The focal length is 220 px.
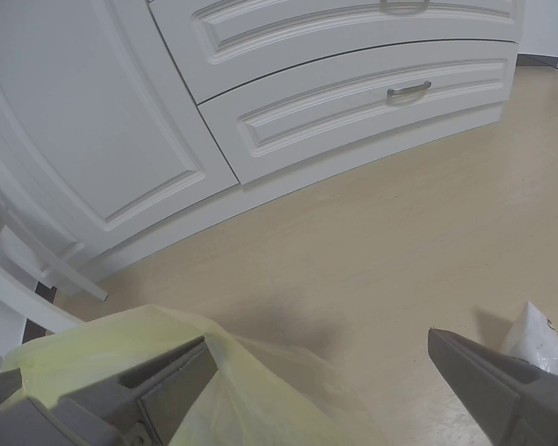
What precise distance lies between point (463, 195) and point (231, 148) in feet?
1.553

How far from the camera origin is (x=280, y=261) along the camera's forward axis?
409mm

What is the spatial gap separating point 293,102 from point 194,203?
301 mm

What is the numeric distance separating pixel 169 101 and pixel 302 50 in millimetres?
233

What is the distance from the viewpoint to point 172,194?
451 millimetres

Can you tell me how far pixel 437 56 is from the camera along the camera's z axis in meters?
0.301

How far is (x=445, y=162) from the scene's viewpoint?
0.410 meters

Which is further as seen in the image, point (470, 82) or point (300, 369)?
point (470, 82)

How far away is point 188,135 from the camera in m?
0.376

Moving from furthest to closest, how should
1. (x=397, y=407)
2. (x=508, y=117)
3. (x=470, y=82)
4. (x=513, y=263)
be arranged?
1. (x=508, y=117)
2. (x=470, y=82)
3. (x=513, y=263)
4. (x=397, y=407)

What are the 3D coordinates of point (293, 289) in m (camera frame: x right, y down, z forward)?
(0.022, 0.113, 0.363)

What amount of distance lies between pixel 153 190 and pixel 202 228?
15.6cm

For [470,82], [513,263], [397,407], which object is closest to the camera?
[397,407]

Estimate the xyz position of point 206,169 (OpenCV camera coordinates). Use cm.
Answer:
(-14.8, -10.5, 43.1)

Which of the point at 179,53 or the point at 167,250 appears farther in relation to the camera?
the point at 167,250

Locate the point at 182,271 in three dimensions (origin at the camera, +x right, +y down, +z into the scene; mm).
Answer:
(-227, 109, 492)

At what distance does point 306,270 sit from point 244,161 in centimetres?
24.3

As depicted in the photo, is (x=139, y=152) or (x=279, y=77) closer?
(x=279, y=77)

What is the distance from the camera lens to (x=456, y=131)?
449mm

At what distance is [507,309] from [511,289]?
0.036 meters

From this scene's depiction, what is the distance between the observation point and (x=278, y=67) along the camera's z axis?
0.317 metres

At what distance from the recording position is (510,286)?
208mm

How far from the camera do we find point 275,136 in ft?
1.332
